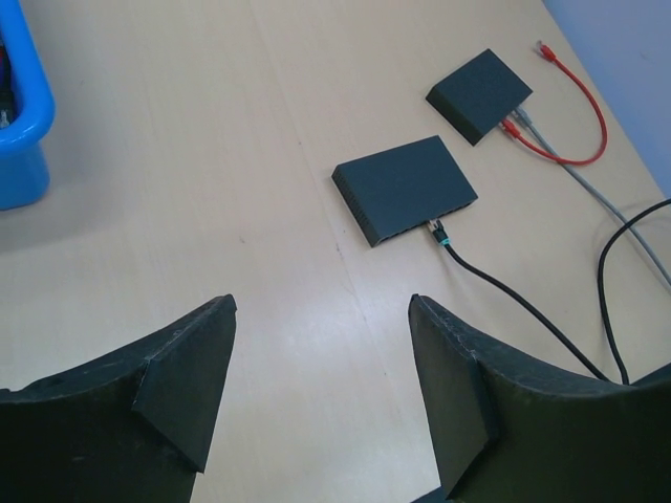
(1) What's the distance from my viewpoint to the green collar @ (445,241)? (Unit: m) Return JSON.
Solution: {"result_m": 0.479}
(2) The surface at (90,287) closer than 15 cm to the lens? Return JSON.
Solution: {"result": false}
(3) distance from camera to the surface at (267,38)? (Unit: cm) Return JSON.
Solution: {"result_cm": 53.1}
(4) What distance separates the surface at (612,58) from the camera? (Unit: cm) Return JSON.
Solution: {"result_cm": 71.0}
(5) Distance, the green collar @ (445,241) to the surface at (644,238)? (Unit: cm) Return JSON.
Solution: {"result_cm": 36.7}
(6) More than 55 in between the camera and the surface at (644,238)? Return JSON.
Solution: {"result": false}
